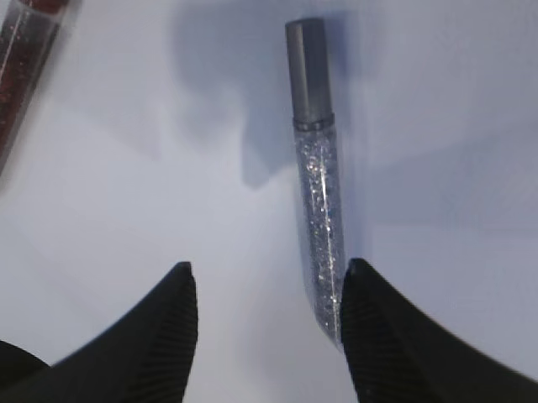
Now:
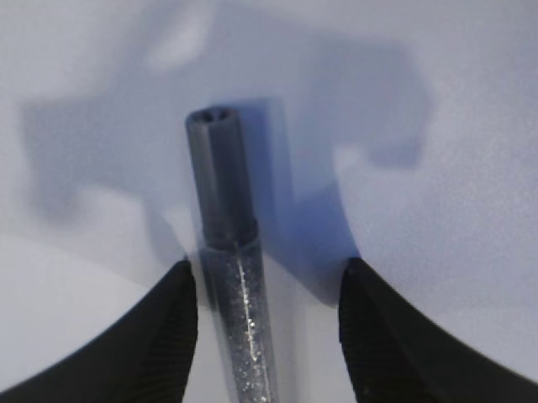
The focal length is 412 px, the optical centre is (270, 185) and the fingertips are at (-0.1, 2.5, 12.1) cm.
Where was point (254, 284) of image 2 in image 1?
[331, 163]
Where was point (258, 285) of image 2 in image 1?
[334, 166]
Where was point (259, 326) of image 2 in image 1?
[332, 203]
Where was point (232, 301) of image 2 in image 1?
[312, 176]
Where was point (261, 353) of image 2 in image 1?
[333, 230]
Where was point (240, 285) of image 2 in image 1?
[320, 163]
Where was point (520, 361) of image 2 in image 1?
out of view
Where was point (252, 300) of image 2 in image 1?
[328, 178]
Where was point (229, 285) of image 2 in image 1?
[310, 161]
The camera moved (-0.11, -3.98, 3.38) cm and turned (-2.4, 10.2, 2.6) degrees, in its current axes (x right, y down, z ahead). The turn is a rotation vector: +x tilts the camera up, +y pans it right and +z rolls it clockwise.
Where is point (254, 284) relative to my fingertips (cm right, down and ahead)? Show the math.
In image 1: (331, 163)
Lens distortion: small
Corrected for the turn = (331, 163) rotated by (2.4, -10.2, -2.6) degrees = (256, 145)
Disparity in y = 145 - 284 = -139 px
Pixels from centre = 145 - 185 = -40 px
Depth = (focal length * move down - pixels from centre * move ahead) / disparity = (412 * (-3.98) - (-40) * 3.38) / (-139) = (-1639.76 - (-135.2)) / (-139) = -1504.56 / (-139) = 10.8 cm
Right of the camera = (x - centre x) * depth / focal length = (254 - 270) * 10.8 / 412 = -0.4 cm
Down from the camera = (y - centre y) * depth / focal length = (284 - 185) * 10.8 / 412 = 2.6 cm
From the fingertips = (right, down, depth) - fingertips = (-0.4, 2.6, 10.8) - (-0.1, 2.5, 12.1) = (-0.3, 0.1, -1.3) cm
Is that point where the fingertips would close? yes
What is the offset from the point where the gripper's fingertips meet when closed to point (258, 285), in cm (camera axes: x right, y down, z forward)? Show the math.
In image 1: (334, 166)
Lens distortion: small
Corrected for the turn = (334, 166) rotated by (2.4, -10.2, -2.6) degrees = (259, 148)
Disparity in y = 148 - 285 = -137 px
Pixels from centre = 148 - 185 = -37 px
Depth = (focal length * move down - pixels from centre * move ahead) / disparity = (412 * (-3.98) - (-37) * 3.38) / (-137) = (-1639.76 - (-125.06)) / (-137) = -1514.7 / (-137) = 11.1 cm
Right of the camera = (x - centre x) * depth / focal length = (258 - 270) * 11.1 / 412 = -0.3 cm
Down from the camera = (y - centre y) * depth / focal length = (285 - 185) * 11.1 / 412 = 2.7 cm
From the fingertips = (right, down, depth) - fingertips = (-0.3, 2.7, 11.1) - (-0.1, 2.5, 12.1) = (-0.2, 0.2, -1.0) cm
Is that point where the fingertips would close? yes
